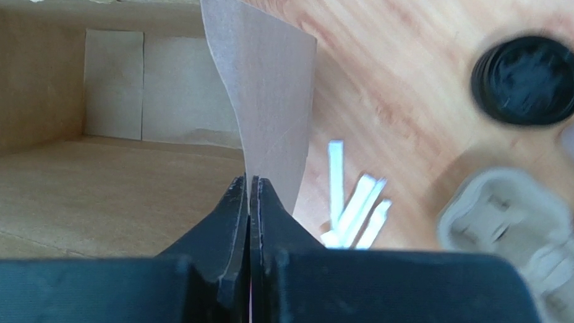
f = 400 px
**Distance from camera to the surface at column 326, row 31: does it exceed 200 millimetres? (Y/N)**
Y

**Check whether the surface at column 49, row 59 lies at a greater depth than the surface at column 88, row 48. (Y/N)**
N

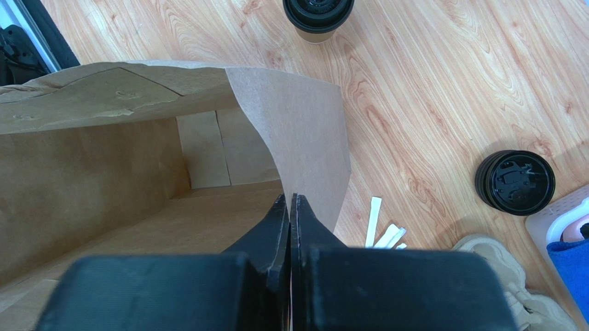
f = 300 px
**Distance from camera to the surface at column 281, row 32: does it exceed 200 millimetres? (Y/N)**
Y

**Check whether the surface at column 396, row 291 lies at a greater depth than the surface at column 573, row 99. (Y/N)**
N

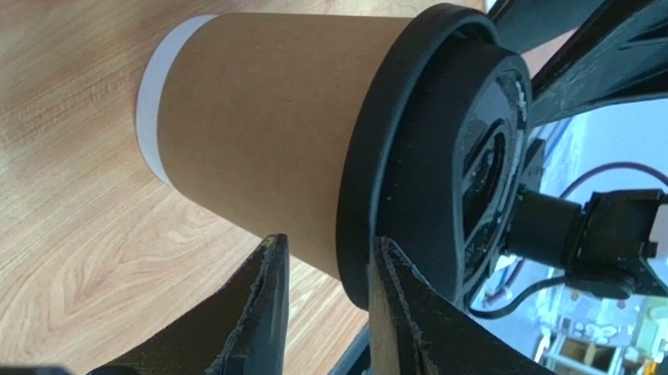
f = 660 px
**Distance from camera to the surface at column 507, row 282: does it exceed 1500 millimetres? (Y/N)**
N

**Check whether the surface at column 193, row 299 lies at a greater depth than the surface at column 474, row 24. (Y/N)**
Y

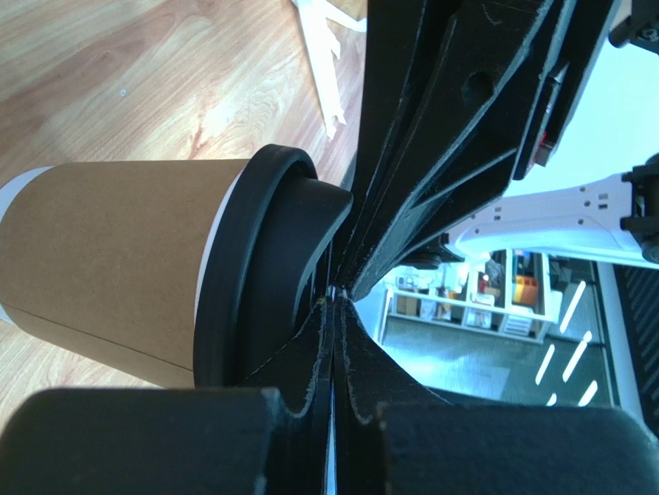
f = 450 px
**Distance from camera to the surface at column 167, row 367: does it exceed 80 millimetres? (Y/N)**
Y

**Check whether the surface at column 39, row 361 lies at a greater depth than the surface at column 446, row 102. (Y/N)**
Y

